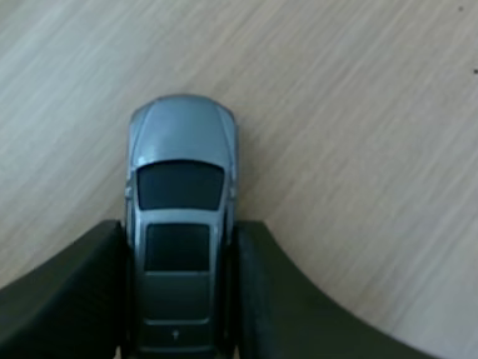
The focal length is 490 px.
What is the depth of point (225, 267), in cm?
10.3
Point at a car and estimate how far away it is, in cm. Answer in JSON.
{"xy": [182, 174], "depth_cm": 10.3}
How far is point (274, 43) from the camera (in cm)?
11.7
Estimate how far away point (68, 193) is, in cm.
11.5
